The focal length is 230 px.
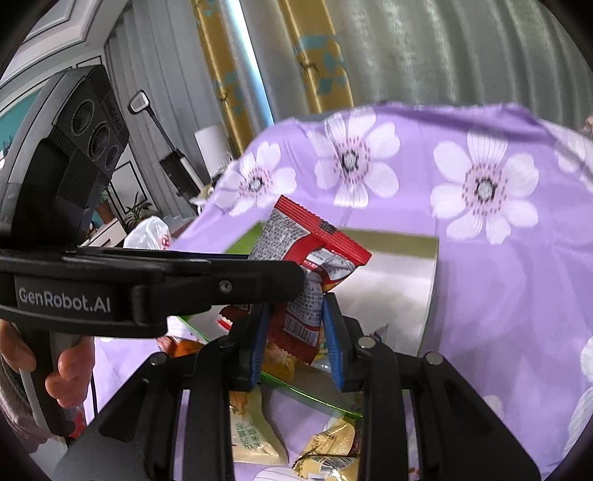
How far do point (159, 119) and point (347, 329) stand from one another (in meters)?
1.976

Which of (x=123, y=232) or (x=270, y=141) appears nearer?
(x=270, y=141)

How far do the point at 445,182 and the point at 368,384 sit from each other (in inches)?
17.33

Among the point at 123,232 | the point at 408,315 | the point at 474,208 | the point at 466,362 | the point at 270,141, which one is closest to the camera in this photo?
the point at 466,362

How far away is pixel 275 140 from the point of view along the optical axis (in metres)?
0.599

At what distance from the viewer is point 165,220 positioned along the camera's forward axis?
82.97 inches

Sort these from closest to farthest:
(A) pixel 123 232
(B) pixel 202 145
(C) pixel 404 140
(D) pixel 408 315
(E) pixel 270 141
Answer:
(D) pixel 408 315, (C) pixel 404 140, (E) pixel 270 141, (B) pixel 202 145, (A) pixel 123 232

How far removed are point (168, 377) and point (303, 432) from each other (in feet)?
0.569

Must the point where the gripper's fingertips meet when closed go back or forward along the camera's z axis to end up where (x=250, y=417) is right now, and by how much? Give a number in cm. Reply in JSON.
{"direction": "forward", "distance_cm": 2.9}

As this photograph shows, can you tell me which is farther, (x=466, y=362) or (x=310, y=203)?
(x=310, y=203)

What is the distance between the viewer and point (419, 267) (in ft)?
0.844

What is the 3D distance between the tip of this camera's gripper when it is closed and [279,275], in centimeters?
4.0

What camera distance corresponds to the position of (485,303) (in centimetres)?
19.8

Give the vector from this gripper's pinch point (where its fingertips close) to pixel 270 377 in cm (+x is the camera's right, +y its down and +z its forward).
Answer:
(-2.2, 6.7, 2.1)

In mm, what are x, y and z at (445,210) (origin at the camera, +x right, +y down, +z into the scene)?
(284, -61, 370)

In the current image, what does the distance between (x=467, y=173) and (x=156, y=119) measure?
1.517 m

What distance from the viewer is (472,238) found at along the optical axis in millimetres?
295

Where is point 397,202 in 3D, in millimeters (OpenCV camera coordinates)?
(211, -83, 446)

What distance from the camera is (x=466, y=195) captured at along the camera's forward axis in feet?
1.123

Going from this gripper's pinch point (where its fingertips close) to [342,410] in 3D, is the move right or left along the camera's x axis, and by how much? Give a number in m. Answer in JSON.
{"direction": "right", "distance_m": 0.028}

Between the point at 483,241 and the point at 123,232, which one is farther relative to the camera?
the point at 123,232

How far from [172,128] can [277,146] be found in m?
1.312

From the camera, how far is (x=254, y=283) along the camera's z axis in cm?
8.5

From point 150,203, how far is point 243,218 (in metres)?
2.184

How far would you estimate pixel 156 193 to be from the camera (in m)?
2.006

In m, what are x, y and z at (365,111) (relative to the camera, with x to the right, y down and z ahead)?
(0.152, -0.293, 0.433)

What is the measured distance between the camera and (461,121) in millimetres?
302
